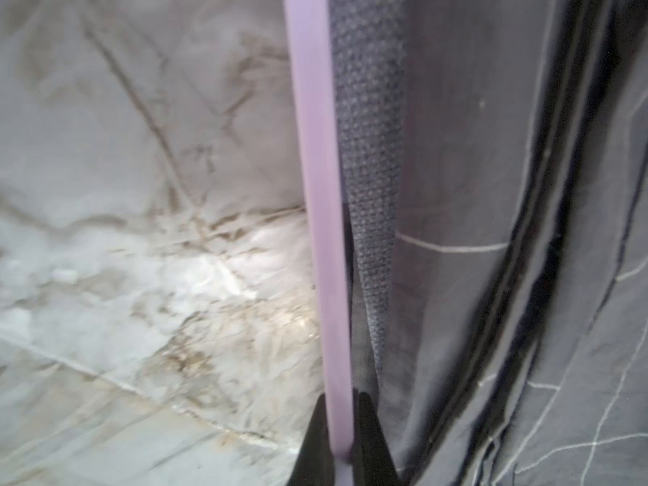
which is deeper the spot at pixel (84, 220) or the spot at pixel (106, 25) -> The spot at pixel (84, 220)
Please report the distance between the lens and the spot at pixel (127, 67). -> Around 117 mm
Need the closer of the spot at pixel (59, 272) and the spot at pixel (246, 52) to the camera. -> The spot at pixel (246, 52)
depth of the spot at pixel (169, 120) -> Around 124 mm
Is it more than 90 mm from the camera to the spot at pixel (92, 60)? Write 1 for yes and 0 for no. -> 1
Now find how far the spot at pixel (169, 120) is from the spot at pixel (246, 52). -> Around 43 mm
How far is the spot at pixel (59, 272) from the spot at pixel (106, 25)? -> Around 106 mm
